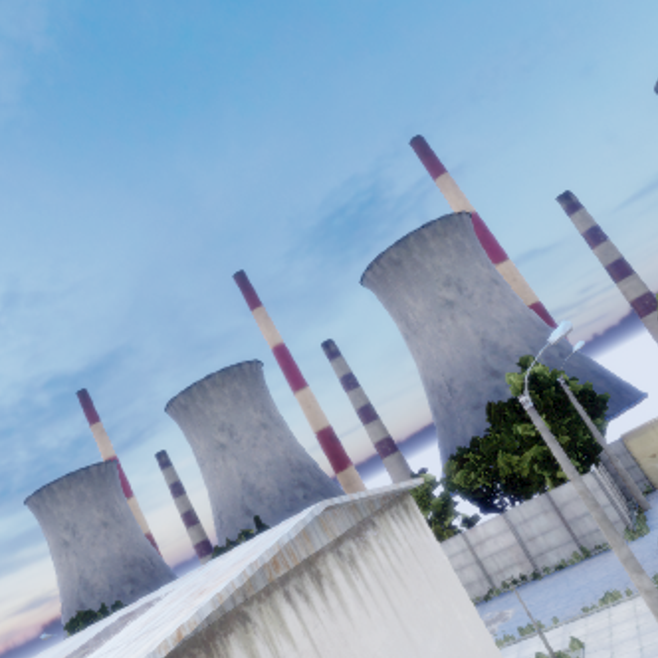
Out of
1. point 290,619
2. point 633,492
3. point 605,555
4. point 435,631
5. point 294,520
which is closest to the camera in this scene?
point 290,619

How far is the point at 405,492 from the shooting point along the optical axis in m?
23.4

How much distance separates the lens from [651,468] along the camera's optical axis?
43818mm

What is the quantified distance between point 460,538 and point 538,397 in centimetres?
1085

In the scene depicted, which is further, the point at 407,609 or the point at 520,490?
the point at 520,490

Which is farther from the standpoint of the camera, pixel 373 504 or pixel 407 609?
pixel 373 504

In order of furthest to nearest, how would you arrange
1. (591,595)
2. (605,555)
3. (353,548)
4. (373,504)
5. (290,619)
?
(605,555) > (591,595) > (373,504) > (353,548) > (290,619)

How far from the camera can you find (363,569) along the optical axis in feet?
56.9

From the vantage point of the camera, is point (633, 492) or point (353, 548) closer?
point (353, 548)

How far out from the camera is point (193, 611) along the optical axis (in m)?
10.4

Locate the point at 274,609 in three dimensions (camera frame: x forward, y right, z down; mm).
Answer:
(13051, -1201, 5875)

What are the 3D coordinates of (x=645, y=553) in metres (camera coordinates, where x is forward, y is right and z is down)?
(32.05, 14.82, 10.89)

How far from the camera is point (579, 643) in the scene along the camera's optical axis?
24.4 m

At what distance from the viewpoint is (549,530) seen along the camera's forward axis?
37.8 meters

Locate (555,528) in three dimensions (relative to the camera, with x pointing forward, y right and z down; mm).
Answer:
(37716, 12638, 11530)

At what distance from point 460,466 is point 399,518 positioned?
22996 millimetres

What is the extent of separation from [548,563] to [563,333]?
2253 centimetres

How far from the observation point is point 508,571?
38.4m

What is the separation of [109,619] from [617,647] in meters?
17.6

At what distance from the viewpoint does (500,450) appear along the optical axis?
41.3m

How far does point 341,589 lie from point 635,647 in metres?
13.0

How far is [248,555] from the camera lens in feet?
44.6

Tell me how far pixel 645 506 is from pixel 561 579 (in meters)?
8.63
